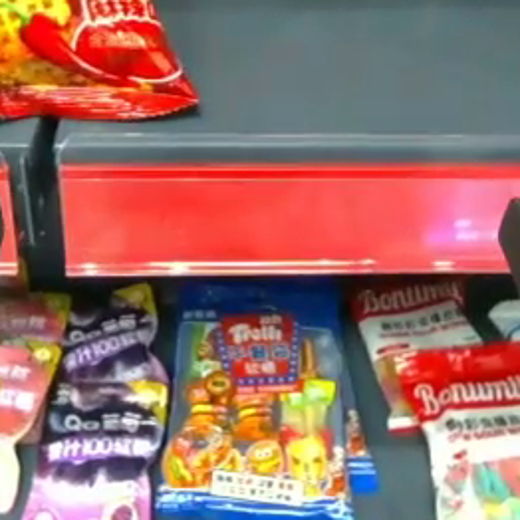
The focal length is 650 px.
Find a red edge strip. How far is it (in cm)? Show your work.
Pixel: (165, 221)
Edges: (452, 165), (452, 270)
Apparent size = 270 - 165 = 105 px
Physical size ~ 3.3 cm
Distance = focal length * physical size / apparent size = 650 * 3.3 / 105 = 20.4 cm
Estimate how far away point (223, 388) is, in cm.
48.7
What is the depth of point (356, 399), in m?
0.510
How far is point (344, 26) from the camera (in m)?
0.257
